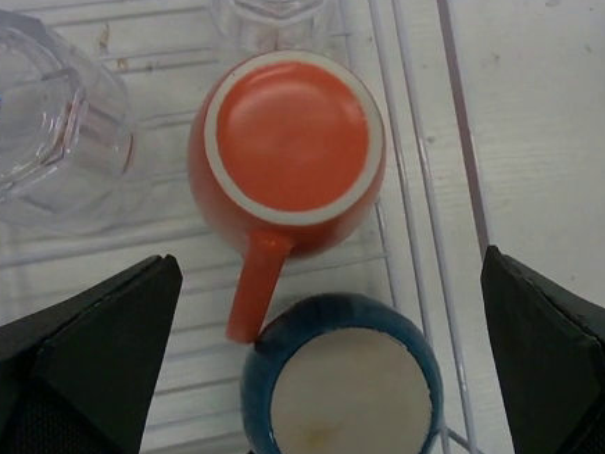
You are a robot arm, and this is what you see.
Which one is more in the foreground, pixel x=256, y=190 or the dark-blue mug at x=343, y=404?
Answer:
pixel x=256, y=190
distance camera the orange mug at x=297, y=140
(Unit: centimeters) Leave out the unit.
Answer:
17.3
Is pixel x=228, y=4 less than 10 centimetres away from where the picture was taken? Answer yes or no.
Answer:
no
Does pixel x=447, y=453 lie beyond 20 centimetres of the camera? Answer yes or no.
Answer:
yes
